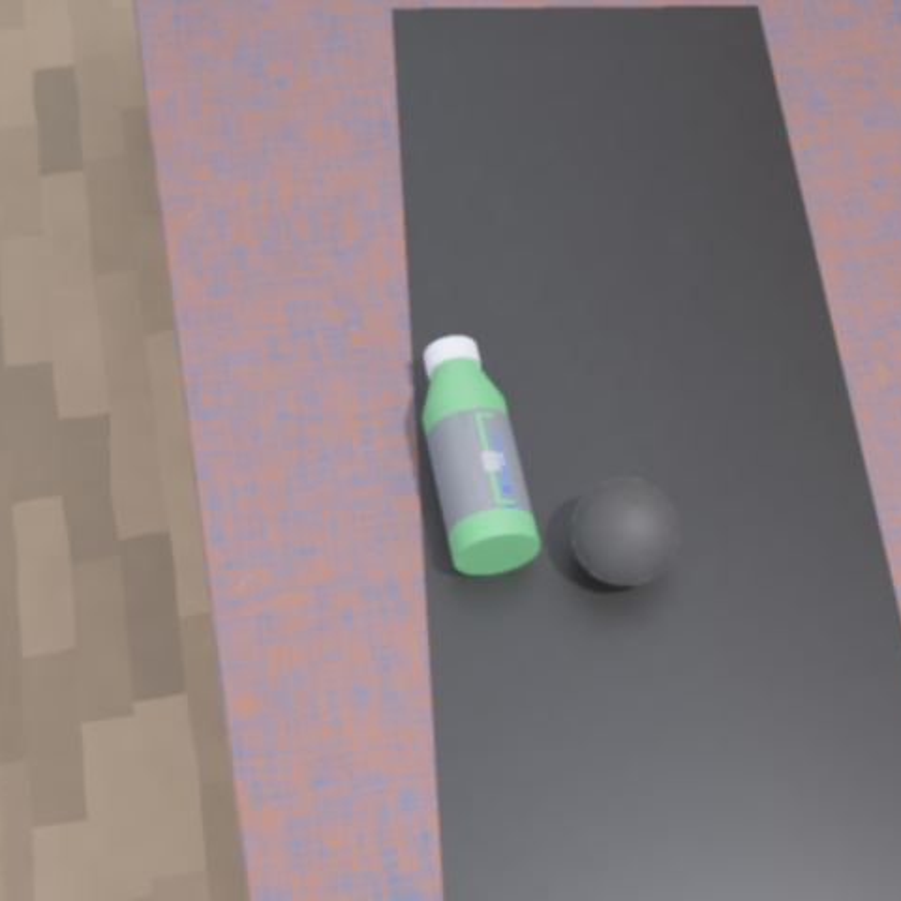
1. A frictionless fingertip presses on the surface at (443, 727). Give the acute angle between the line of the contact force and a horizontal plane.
89°
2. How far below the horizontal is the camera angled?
60°
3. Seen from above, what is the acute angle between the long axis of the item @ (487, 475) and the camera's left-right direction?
79°
